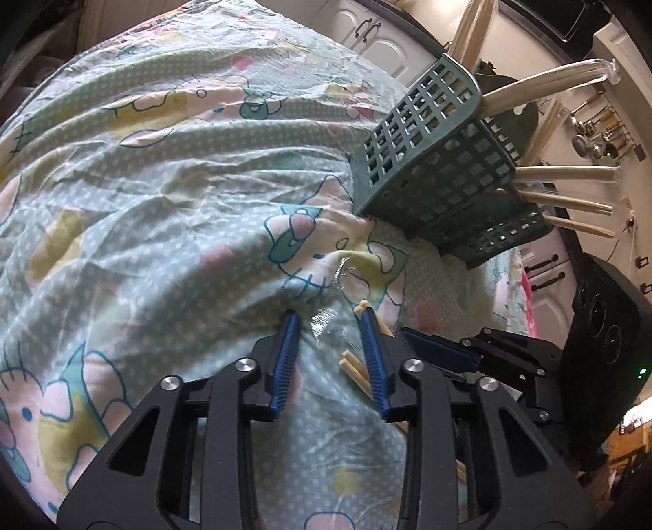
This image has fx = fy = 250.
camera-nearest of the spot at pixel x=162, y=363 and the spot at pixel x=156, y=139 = The spot at pixel x=162, y=363
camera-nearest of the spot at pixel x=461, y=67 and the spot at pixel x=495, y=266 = The spot at pixel x=461, y=67
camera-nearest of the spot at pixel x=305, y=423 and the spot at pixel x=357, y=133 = The spot at pixel x=305, y=423
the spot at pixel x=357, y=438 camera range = 107 millimetres
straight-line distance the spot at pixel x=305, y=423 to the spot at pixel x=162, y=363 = 68 millimetres
